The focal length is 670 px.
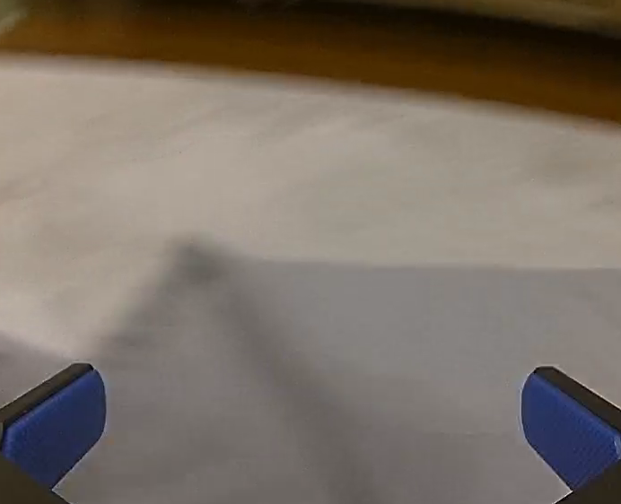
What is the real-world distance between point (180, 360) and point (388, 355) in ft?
0.346

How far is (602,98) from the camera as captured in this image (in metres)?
1.289

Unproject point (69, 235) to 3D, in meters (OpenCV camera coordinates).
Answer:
(-0.152, -0.010, 0.406)

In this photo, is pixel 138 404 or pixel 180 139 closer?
pixel 138 404

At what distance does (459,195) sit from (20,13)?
5.412 feet

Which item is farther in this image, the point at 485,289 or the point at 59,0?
the point at 59,0

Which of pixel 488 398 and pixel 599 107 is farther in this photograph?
pixel 599 107

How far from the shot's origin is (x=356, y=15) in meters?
1.564

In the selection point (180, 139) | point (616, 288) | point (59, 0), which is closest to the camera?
point (616, 288)

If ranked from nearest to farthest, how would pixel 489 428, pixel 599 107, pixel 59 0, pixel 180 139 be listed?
pixel 489 428 → pixel 180 139 → pixel 599 107 → pixel 59 0

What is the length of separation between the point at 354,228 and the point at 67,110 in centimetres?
26.4

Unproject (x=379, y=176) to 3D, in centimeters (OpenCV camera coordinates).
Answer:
(4.5, -4.9, 43.4)

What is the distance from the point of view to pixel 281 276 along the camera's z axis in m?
0.377

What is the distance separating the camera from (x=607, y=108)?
4.142ft

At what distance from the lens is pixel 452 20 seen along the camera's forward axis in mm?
1534

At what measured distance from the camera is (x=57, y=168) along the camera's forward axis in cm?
45.5

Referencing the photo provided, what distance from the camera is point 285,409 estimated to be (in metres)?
0.315

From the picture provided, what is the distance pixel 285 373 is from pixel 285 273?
68 mm

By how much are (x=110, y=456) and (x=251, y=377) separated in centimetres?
8.0

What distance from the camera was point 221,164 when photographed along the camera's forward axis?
0.448 m

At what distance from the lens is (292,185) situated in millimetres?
431

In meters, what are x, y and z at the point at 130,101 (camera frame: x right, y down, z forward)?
(-0.143, -0.119, 0.511)

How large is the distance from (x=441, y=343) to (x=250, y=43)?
127.6cm
